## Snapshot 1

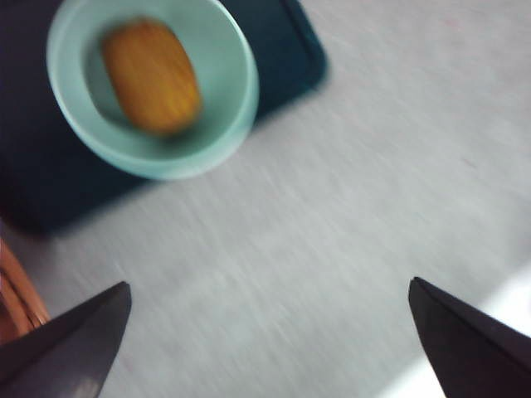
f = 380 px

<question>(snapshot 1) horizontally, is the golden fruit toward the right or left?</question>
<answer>left</answer>
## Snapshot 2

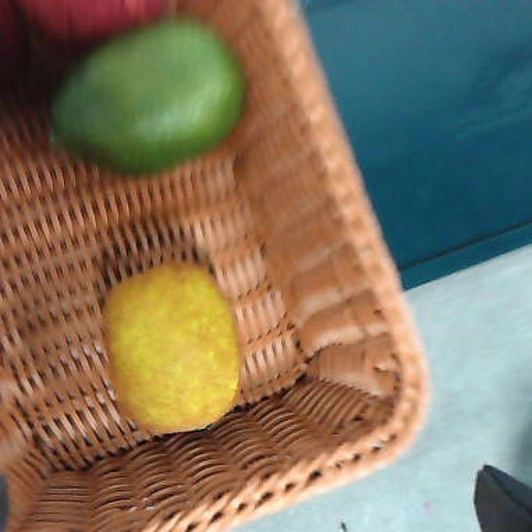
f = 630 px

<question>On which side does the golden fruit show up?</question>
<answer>left</answer>
